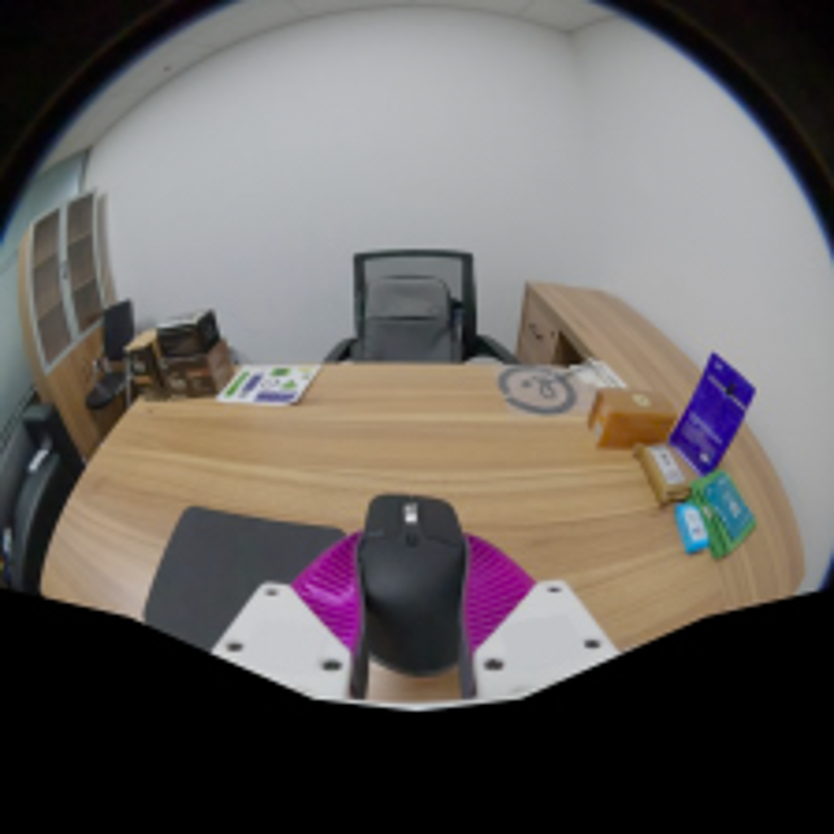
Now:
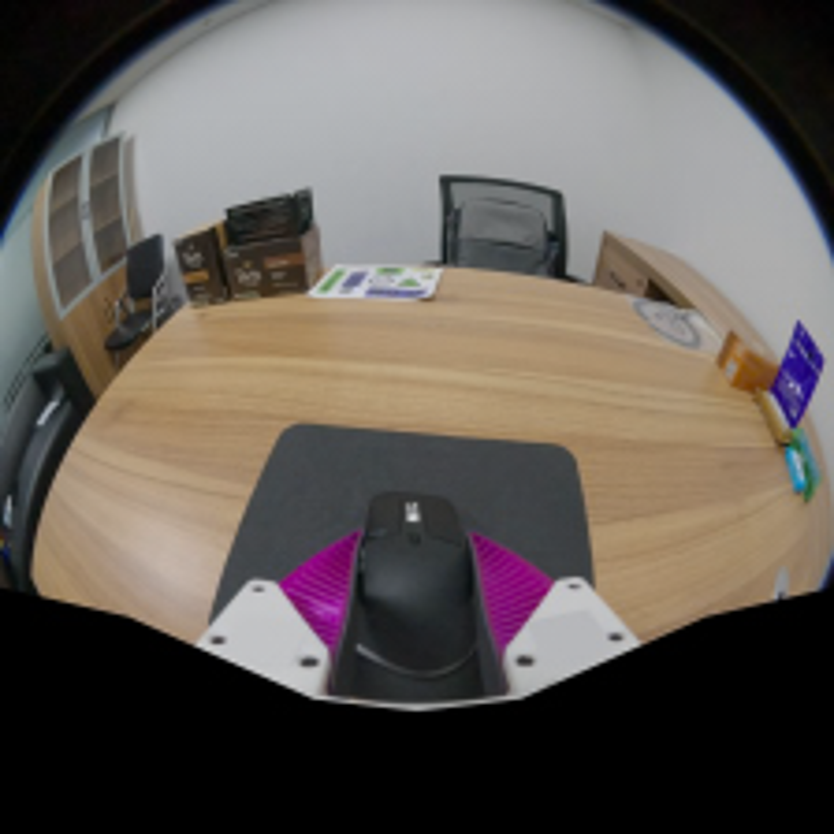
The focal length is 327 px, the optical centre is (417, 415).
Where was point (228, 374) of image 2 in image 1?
[161, 466]
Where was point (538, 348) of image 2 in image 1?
[363, 444]
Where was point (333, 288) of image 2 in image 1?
[235, 392]
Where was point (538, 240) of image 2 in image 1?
[440, 309]
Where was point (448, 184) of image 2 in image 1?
[362, 261]
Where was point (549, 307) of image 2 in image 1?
[397, 398]
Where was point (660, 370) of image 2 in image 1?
[489, 449]
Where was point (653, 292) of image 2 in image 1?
[562, 344]
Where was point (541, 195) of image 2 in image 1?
[451, 260]
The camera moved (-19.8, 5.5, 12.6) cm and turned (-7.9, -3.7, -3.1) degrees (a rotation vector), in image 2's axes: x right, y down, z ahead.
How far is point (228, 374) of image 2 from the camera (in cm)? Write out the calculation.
In image 1: (161, 466)
Lens distortion: too large to triangulate
Estimated depth: about 34.2 cm
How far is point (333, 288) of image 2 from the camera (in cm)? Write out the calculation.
In image 1: (235, 392)
Lens distortion: too large to triangulate
Estimated depth: about 49.5 cm
